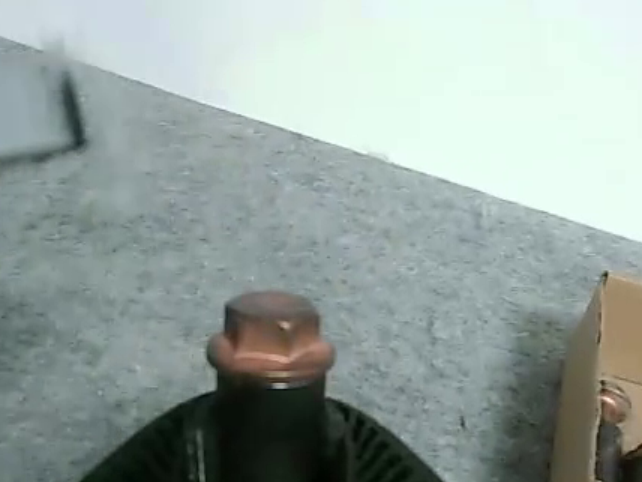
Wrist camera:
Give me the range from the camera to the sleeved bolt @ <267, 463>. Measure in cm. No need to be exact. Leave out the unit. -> 11
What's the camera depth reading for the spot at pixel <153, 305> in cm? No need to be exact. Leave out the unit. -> 32
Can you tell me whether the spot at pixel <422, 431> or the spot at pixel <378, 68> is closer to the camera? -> spot at pixel <422, 431>
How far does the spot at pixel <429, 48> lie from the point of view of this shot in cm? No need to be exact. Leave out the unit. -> 44
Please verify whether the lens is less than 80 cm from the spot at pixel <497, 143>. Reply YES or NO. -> YES
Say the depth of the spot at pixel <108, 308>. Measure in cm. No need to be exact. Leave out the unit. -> 31
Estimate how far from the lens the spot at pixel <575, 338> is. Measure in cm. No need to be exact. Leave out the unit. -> 31
